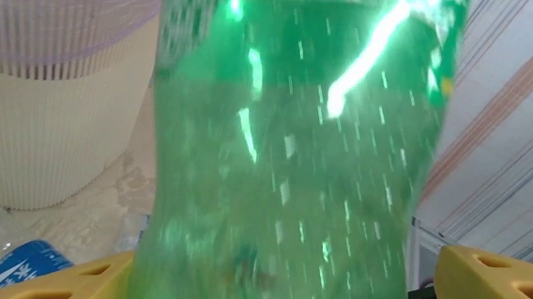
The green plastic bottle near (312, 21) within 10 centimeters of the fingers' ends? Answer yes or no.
Yes.

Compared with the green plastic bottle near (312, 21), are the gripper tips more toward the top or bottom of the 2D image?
Bottom.

